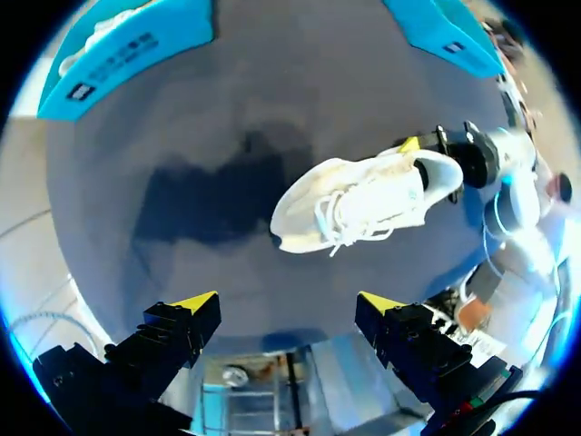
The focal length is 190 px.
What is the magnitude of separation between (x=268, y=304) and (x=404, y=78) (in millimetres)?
515

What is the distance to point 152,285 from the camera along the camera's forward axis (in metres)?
0.30

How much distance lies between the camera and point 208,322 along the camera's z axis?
0.09 meters

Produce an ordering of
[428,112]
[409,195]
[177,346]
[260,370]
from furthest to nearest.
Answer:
1. [260,370]
2. [428,112]
3. [409,195]
4. [177,346]

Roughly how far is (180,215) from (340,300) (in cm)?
33.0

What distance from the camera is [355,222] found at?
203mm

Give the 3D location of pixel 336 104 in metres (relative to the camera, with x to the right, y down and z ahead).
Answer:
(0.073, -0.184, 0.252)

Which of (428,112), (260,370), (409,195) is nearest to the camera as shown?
(409,195)

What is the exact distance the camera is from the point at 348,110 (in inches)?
10.09

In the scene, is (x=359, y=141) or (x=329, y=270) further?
(x=329, y=270)

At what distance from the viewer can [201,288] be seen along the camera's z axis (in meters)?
0.31

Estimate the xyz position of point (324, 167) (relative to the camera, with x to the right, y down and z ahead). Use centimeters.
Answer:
(5.0, -7.8, 26.2)

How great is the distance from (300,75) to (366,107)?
0.12 metres

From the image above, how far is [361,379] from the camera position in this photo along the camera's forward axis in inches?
17.79

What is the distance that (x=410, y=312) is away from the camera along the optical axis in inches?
2.59

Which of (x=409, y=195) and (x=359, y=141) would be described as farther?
(x=359, y=141)

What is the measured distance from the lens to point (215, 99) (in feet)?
0.75

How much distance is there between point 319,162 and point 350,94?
13.1 cm

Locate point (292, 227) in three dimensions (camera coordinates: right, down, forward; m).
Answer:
(0.004, 0.006, 0.230)

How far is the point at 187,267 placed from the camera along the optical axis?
293 millimetres

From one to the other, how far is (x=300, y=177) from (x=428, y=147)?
8.72 inches

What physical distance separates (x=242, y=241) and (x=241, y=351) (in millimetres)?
285

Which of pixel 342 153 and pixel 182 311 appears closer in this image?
pixel 182 311
